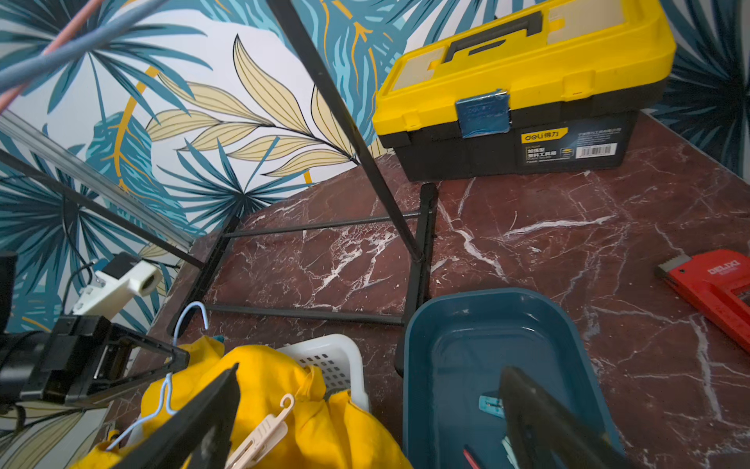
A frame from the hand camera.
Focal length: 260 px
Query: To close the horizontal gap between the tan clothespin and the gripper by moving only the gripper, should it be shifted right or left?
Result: left
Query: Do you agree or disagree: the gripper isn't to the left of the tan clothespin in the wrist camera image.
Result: agree
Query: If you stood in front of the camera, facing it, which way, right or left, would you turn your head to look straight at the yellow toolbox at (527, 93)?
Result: left
